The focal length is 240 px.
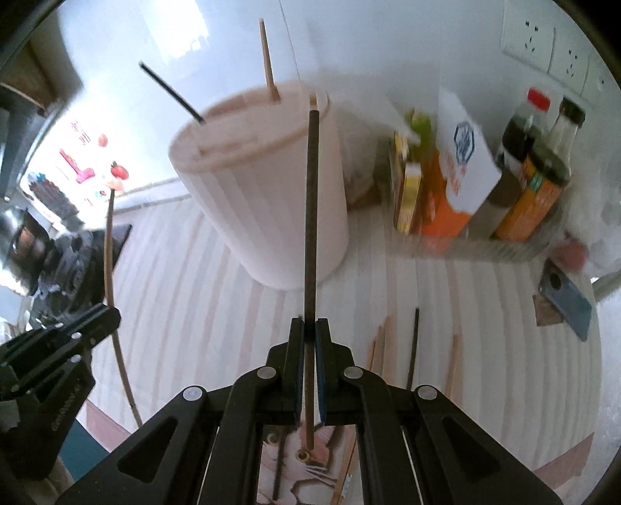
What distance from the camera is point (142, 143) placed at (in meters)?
0.328

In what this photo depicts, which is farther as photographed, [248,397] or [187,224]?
[187,224]

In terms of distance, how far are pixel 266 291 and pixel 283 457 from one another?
0.193 meters

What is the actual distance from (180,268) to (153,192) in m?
0.197

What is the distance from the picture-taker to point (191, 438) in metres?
0.046

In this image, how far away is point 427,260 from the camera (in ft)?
0.842

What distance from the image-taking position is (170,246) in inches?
13.30

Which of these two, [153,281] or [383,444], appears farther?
[153,281]

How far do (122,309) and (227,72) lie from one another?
14.90 inches

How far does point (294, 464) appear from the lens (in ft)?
0.591

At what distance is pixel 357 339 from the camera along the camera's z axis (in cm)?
22.9

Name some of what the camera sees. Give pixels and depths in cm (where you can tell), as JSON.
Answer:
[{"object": "pastel-striped table mat", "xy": [194, 311], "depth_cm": 27.6}, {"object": "dark brown chopstick", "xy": [311, 218], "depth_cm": 10.8}, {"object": "blue phone", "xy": [565, 299]}]

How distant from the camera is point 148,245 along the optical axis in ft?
1.157

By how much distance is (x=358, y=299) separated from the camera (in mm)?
250

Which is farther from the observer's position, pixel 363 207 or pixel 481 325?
pixel 363 207

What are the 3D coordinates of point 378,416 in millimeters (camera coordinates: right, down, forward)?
(19, 43, 55)

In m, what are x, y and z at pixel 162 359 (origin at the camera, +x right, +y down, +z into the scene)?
(-0.195, 0.126, 0.253)

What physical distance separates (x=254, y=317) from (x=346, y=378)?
0.204 metres
